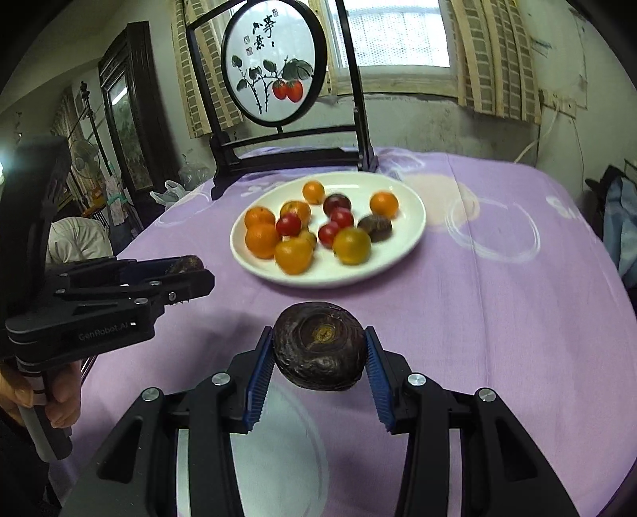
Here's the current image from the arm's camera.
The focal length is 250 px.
From the viewpoint of this shot, is the plate at (406, 247) under 110 mm away? Return a boolean. false
From the viewpoint of this shot, is the point at (251, 404) under 100 mm away? Return a boolean. true
From the viewpoint of this shot, is the point at (458, 351) under 95 mm away? Return a boolean. false
From the viewpoint of this shot, is the point at (318, 419) under 66 mm away? Return a boolean. false
From the viewpoint of this shot, is the purple cloth at (498, 298) under 400 mm away? Return a boolean. true
From the viewpoint of this shot, is the point at (324, 244) under 170 mm away? Return a boolean. false
